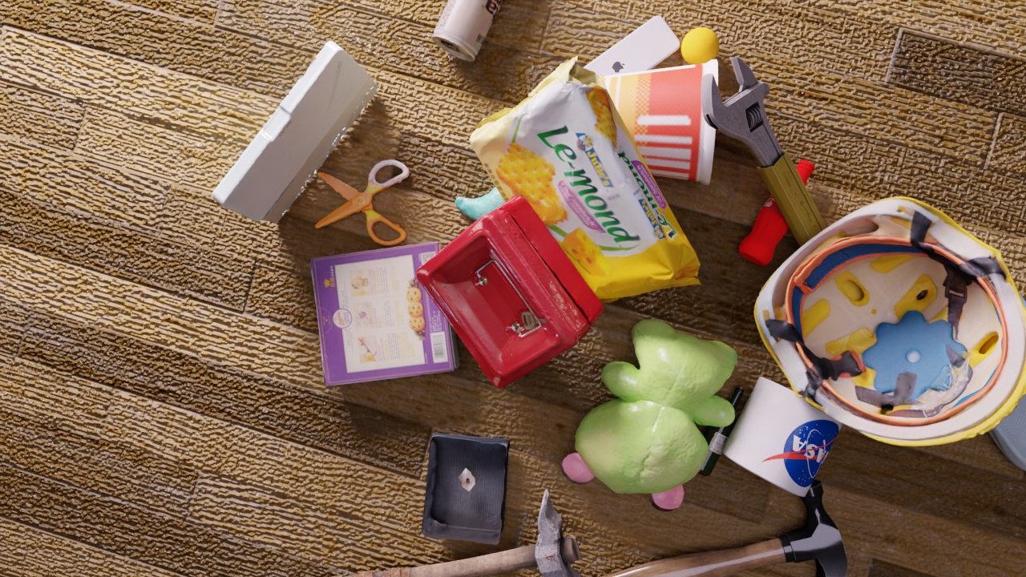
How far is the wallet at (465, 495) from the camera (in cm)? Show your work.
Edges: (470, 436), (461, 540)
Physical size ≈ 11.7 cm
Size in pixels = √((470 − 461)² + (540 − 436)²) = 104 px
Focal length ≈ 740 px
Depth = focal length × physical size ÷ size in pixels = 740 × 11.7 ÷ 104 = 83.2 cm
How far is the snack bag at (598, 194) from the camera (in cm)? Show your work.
Edges: (562, 62), (691, 285)
Physical size ≈ 25.7 cm
Size in pixels = √((691 − 562)² + (285 − 62)²) = 258 px
Depth = focal length × physical size ÷ size in pixels = 740 × 25.7 ÷ 258 = 73.7 cm
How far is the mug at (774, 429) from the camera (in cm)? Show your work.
Edges: (740, 414), (825, 458)
Physical size ≈ 10.1 cm
Size in pixels = √((825 − 740)² + (458 − 414)²) = 96 px
Depth = focal length × physical size ÷ size in pixels = 740 × 10.1 ÷ 96 = 77.9 cm
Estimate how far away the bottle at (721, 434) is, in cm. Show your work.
Edges: (737, 386), (699, 474)
Physical size ≈ 10.5 cm
Size in pixels = √((737 − 699)² + (474 − 386)²) = 96 px
Depth = focal length × physical size ÷ size in pixels = 740 × 10.5 ÷ 96 = 80.9 cm
